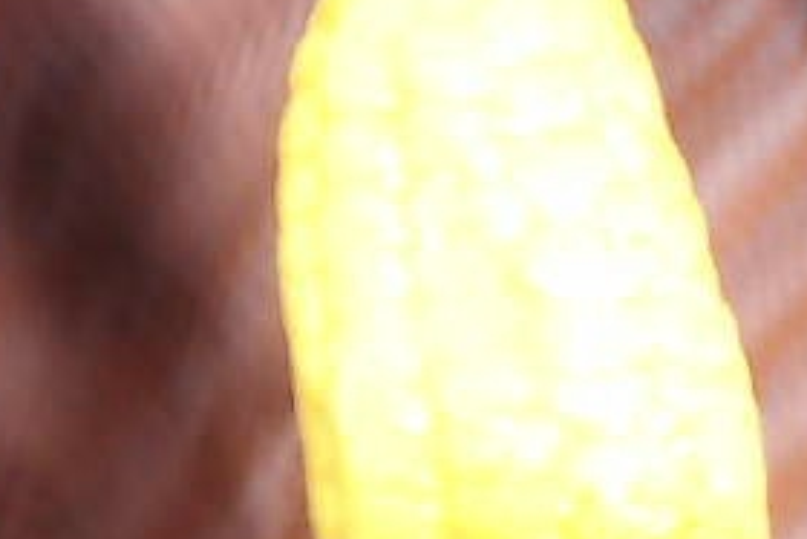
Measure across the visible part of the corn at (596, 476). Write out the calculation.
Physical size ~ 3.4 cm
Endpoints: (311, 516), (762, 454)
Size in pixels = sqrt((762 - 311)**2 + (516 - 454)**2) = 455 px
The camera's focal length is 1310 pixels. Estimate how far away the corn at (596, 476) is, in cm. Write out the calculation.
Depth = focal length * physical size / size in pixels = 1310 * 3.4 / 455 = 9.8 cm
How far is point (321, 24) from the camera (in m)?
0.101
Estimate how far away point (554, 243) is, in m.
0.093
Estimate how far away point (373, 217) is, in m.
0.093
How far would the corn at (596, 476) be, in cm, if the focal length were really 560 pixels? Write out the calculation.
Depth = focal length * physical size / size in pixels = 560 * 3.4 / 455 = 4.2 cm
